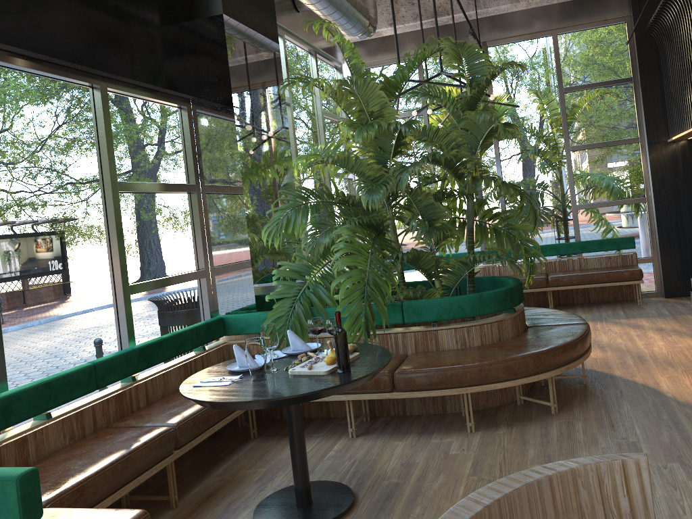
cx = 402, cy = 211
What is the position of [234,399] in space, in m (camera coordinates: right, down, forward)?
(-0.76, 0.84, 2.70)

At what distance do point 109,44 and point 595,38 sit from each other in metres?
6.36

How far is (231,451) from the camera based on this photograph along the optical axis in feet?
13.6

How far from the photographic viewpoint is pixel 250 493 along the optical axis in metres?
3.44

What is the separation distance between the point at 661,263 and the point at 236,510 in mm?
6366

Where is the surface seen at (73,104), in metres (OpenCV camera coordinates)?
(-2.09, -0.68, 3.79)

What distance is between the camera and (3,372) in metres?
3.06

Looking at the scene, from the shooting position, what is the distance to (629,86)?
26.6 ft

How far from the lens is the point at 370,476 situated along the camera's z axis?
3486mm

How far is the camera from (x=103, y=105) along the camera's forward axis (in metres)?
3.97

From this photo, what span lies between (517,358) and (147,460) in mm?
2267

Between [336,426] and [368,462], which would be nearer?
[368,462]

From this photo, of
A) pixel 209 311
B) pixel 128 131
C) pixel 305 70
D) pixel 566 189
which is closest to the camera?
pixel 128 131

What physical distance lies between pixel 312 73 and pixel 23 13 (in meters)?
4.67

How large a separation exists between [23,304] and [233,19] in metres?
2.81

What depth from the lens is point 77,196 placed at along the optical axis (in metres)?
3.74

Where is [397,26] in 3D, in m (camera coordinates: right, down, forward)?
(-0.08, -2.47, 7.98)

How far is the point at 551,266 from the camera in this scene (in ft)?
27.1

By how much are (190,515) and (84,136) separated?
7.83 ft

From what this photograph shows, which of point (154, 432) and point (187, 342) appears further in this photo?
point (187, 342)

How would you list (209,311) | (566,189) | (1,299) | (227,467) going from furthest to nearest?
(566,189)
(209,311)
(227,467)
(1,299)

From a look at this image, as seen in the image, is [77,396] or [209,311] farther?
[209,311]

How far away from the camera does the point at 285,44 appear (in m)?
6.95
